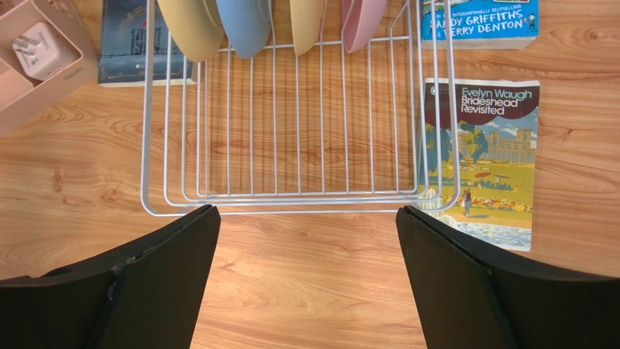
Which is the far one, pixel (174, 249) or pixel (163, 101)?
Of the pair pixel (174, 249) and pixel (163, 101), the one farther out is pixel (163, 101).
Nearer to camera: pixel (245, 36), or pixel (389, 232)?
When pixel (245, 36) and pixel (389, 232) are compared by distance to the camera, the closer is pixel (245, 36).
Less than 21 centimeters between the lens and pixel (549, 218)? Reply YES or NO.
NO
